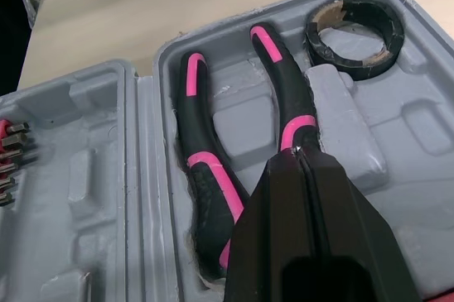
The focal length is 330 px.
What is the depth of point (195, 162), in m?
0.12
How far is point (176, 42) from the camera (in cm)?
15.9
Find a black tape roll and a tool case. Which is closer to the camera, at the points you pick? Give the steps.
Black tape roll: at (373, 14), depth ≈ 15.2 cm
Tool case: at (96, 248), depth ≈ 11.7 cm
Comparison: 11.7 < 15.2
Closer to the camera: tool case
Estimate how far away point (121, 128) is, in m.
0.14
